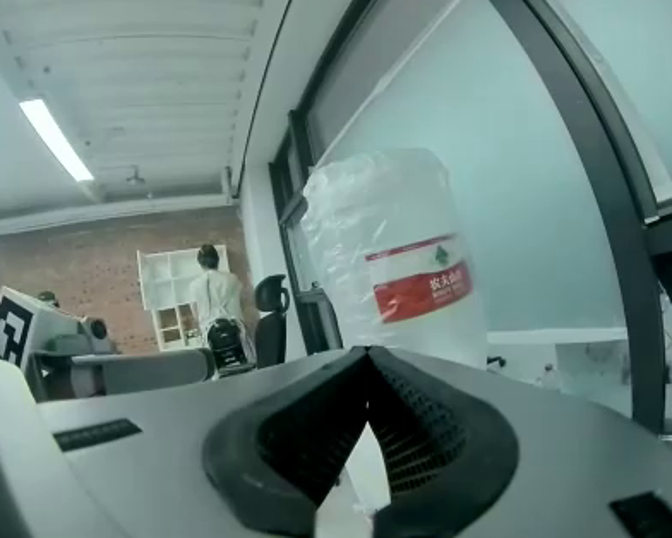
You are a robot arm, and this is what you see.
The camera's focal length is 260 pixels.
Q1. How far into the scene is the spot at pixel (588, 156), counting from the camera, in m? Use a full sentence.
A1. The spot at pixel (588, 156) has a depth from the camera of 0.39 m.

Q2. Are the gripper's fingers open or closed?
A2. The fingertips are together, so the gripper looks closed.

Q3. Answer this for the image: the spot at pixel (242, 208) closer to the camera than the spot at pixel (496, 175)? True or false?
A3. false

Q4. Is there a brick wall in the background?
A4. Yes, there is.

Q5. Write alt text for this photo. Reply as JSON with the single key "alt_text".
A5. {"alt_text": "Wide-angle view over a dark gripper towards a large plastic-wrapped water bottle with a red and white label, in a room with a brick wall and a person in the background."}

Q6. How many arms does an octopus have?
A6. An octopus has eight arms.

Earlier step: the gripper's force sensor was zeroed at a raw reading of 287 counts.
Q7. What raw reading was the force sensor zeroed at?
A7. It was zeroed at a raw reading of 287 counts.

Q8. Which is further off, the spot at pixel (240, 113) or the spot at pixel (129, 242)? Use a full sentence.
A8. Between the spot at pixel (240, 113) and the spot at pixel (129, 242), the object deeper in the scene is the spot at pixel (129, 242).

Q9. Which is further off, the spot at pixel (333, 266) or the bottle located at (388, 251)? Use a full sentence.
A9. Of the spot at pixel (333, 266) and the bottle located at (388, 251), the more distant from the viewpoint is the spot at pixel (333, 266).

